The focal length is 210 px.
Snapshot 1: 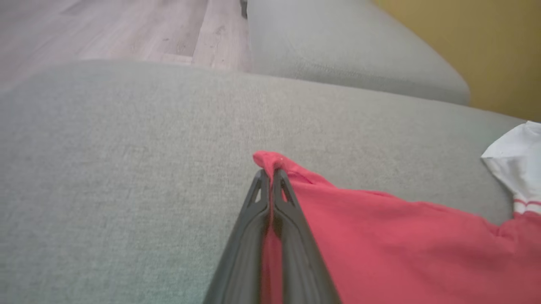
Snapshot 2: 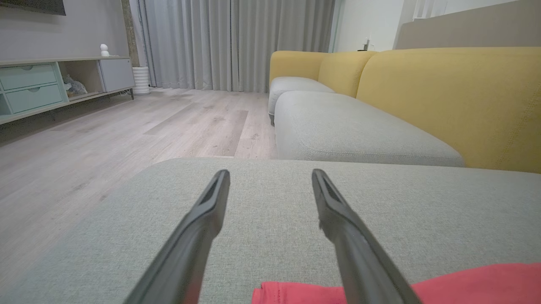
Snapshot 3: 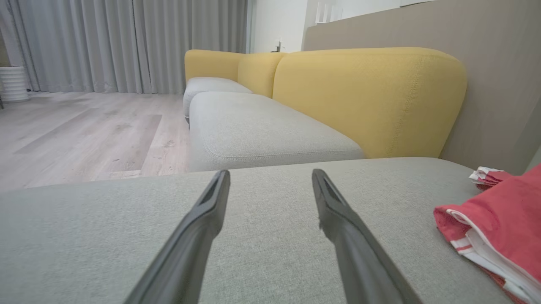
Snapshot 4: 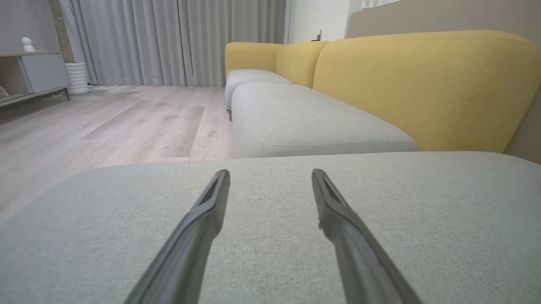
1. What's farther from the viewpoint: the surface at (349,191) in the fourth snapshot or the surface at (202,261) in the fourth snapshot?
The surface at (349,191) in the fourth snapshot, I'd say.
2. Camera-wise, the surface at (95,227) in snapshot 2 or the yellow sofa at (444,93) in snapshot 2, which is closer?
Going with the surface at (95,227) in snapshot 2.
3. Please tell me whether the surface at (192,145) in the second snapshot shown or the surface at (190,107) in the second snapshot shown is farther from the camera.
The surface at (190,107) in the second snapshot shown is farther.
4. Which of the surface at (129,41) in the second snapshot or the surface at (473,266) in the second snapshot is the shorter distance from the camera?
That's the surface at (473,266) in the second snapshot.
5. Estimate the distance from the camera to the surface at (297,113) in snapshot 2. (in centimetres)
94.1 cm.
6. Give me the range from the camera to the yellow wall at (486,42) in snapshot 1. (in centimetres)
It's 55.0 cm away.
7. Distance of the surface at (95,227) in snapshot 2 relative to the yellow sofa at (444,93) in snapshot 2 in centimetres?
111.4 cm
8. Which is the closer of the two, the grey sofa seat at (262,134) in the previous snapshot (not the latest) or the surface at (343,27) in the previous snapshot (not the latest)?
I'd say the grey sofa seat at (262,134) in the previous snapshot (not the latest).
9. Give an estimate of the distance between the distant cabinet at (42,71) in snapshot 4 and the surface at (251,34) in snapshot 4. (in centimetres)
~261.6 cm
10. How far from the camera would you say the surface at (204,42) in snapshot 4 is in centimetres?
It's 315.6 cm away.
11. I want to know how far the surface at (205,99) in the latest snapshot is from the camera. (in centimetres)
The surface at (205,99) in the latest snapshot sits about 253.3 cm away.
